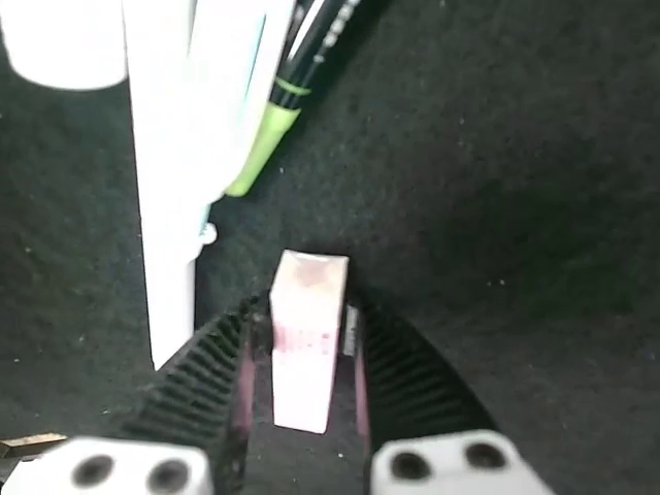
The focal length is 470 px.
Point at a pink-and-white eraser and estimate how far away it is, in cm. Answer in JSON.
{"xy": [306, 340], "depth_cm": 12.2}
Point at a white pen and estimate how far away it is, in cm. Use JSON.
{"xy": [166, 186], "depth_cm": 10.6}
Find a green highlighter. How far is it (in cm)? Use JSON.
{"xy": [271, 145], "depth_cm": 10.0}
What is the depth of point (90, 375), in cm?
17.8
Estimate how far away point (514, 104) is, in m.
0.092
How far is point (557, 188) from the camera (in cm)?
10.0
